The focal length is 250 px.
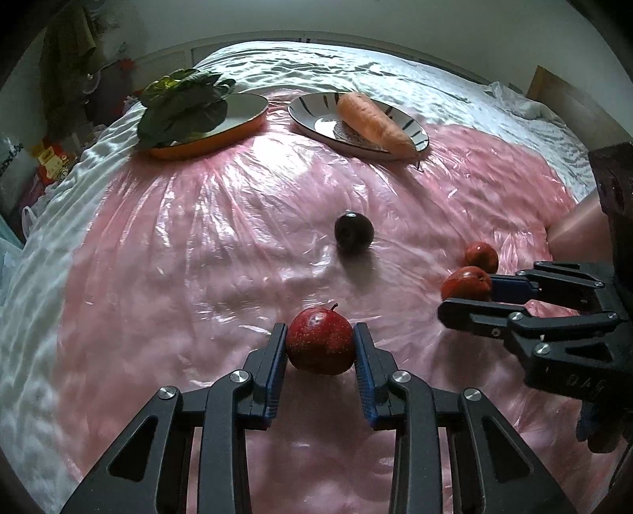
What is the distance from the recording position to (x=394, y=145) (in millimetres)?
211

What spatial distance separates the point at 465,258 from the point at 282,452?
180 mm

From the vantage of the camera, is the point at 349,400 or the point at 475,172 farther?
the point at 475,172

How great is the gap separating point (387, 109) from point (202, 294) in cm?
37.9

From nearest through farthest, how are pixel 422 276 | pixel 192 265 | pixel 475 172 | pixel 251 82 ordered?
pixel 192 265
pixel 422 276
pixel 475 172
pixel 251 82

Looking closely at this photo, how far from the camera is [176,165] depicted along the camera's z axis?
7.85 inches

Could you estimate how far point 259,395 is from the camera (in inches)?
2.75

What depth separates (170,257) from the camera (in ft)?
0.444

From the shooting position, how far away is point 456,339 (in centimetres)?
13.3

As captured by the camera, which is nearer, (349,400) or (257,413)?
(257,413)

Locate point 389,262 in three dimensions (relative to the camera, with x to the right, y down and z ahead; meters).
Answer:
(0.050, 0.004, 0.162)

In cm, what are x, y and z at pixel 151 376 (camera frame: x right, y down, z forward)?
(-8.9, 6.3, 9.7)

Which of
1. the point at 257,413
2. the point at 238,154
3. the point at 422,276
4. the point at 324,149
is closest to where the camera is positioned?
the point at 257,413

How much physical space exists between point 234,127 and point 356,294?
8.14 inches

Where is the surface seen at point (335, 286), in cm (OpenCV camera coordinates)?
(1.1, 1.8, 14.6)

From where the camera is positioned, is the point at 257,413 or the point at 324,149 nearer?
the point at 257,413

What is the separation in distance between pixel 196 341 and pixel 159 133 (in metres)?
0.241

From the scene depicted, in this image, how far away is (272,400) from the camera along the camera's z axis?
2.81 inches

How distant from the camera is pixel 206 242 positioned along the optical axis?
0.472ft

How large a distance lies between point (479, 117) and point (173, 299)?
71.5cm

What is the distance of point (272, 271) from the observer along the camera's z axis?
5.61 inches

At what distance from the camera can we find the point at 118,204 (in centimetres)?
16.1

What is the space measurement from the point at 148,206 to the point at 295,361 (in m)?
0.162
